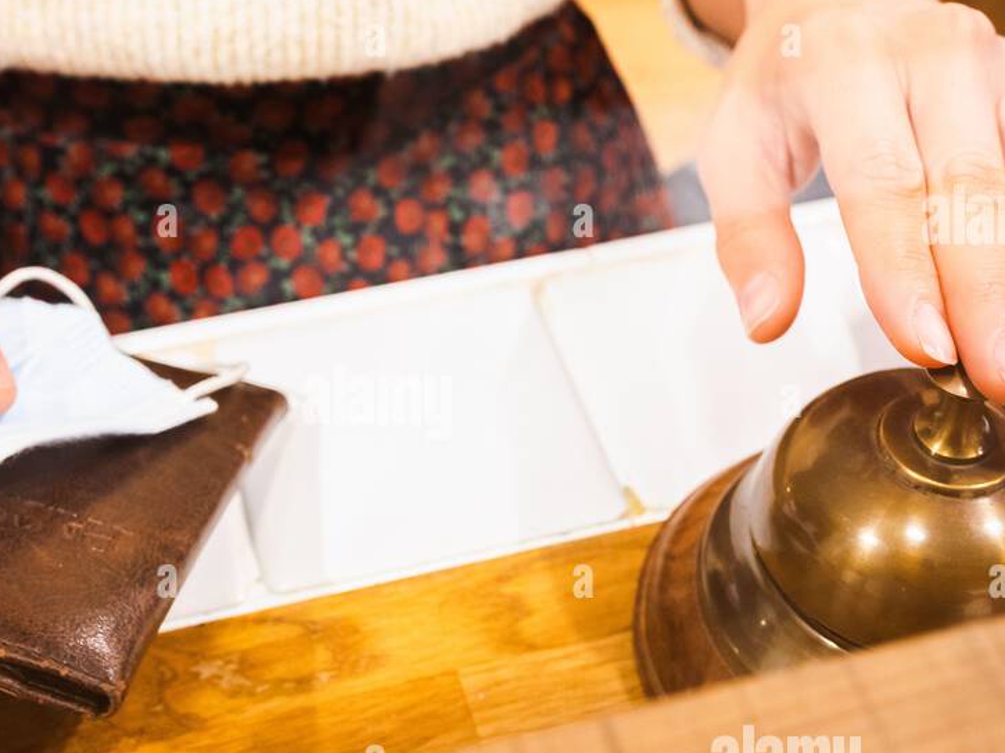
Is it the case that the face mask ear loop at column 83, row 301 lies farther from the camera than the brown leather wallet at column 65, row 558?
Yes.
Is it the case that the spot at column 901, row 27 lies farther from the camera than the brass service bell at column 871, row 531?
Yes.
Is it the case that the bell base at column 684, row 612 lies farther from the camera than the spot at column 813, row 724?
Yes.
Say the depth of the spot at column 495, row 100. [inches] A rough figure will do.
22
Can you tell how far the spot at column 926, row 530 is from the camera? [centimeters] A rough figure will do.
36
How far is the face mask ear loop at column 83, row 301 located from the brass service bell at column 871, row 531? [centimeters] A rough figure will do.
23
